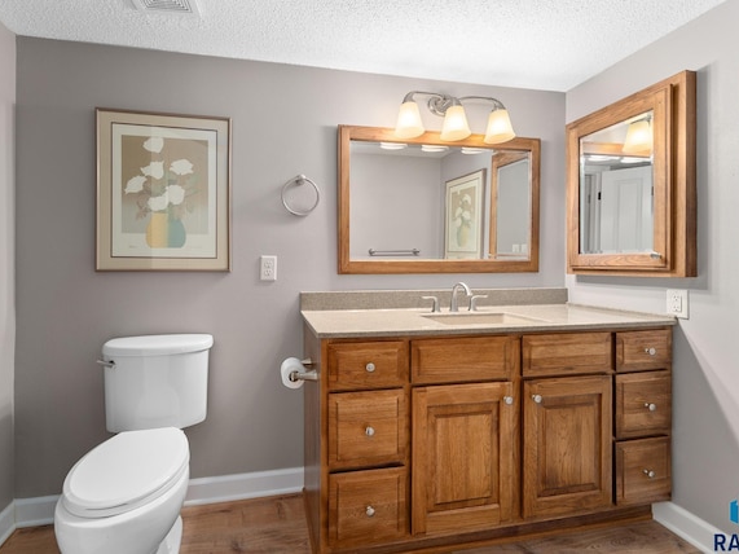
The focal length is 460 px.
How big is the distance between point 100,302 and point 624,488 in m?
2.37

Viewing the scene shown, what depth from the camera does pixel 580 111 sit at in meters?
2.48

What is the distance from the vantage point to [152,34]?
1.92 m

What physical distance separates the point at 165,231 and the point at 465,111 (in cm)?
163

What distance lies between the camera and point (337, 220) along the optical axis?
225 centimetres

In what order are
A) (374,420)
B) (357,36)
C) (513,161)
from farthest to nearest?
(513,161), (357,36), (374,420)

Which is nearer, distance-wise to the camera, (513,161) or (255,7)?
(255,7)

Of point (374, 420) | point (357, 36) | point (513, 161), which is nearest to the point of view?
point (374, 420)

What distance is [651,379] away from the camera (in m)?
1.96

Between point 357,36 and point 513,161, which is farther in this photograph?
point 513,161

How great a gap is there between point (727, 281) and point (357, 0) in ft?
5.73

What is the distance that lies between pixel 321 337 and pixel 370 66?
1418 mm

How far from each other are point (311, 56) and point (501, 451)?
6.27 ft

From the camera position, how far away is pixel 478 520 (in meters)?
1.75

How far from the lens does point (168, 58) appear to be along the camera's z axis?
206 centimetres

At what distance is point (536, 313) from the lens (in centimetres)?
227

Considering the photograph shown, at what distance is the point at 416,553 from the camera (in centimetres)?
175

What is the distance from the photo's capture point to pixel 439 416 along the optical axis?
5.62 ft

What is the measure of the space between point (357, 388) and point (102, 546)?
86 centimetres

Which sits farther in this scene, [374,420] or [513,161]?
[513,161]

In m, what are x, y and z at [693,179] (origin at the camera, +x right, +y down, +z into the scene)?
(1.30, -0.39, 1.88)

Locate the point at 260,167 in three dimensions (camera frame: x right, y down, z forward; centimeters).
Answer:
(-52, -52, 217)

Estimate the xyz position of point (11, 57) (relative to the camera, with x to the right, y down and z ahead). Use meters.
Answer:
(-1.49, -0.91, 1.86)
